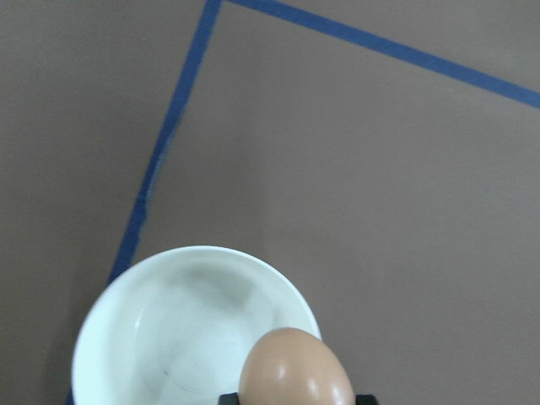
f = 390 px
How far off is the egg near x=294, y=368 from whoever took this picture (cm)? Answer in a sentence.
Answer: Along the camera's viewing axis, the egg near x=294, y=368 is 15.0cm out.
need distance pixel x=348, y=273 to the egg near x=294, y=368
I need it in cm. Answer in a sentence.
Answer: distance from pixel x=348, y=273 to the egg near x=294, y=368 is roughly 10.3cm
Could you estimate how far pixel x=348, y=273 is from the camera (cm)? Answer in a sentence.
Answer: The distance between the camera and pixel x=348, y=273 comes out to 24.3cm.
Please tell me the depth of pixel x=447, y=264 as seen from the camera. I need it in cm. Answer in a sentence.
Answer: By my estimate, pixel x=447, y=264 is 24.5cm from the camera.
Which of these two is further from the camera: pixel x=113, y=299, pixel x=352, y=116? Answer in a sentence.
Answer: Given pixel x=113, y=299 and pixel x=352, y=116, the farther one from the lens is pixel x=352, y=116.
